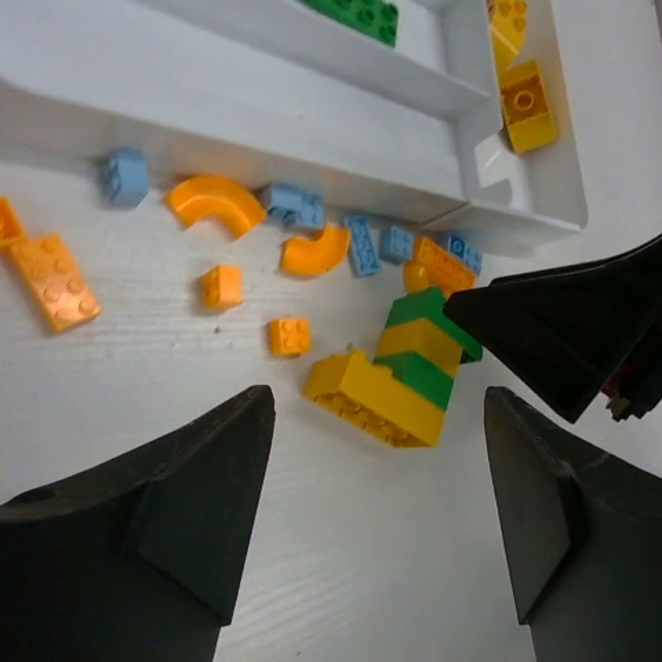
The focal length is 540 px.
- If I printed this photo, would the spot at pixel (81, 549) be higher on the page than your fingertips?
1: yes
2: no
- 2
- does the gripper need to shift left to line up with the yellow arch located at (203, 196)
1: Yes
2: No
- 1
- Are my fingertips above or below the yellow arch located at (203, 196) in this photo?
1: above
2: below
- 2
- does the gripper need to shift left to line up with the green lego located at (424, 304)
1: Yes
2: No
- 2
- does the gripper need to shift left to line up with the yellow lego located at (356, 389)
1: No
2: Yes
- 2
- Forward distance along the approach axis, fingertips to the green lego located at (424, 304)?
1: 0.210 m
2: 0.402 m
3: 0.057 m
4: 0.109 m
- 4
